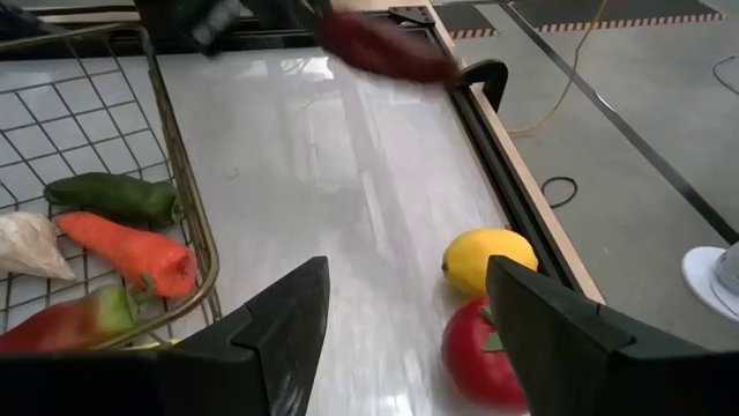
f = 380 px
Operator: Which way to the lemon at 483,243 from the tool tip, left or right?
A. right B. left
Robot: A
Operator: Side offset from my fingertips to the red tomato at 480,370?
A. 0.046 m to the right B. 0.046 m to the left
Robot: A
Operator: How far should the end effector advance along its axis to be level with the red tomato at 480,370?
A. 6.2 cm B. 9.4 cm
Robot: A
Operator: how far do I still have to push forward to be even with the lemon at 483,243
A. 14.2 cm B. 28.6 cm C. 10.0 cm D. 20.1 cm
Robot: A
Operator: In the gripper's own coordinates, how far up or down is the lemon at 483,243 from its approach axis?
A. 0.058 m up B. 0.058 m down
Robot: B
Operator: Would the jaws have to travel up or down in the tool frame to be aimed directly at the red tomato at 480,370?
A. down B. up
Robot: A
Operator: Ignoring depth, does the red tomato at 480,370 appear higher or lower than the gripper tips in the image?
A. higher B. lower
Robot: B
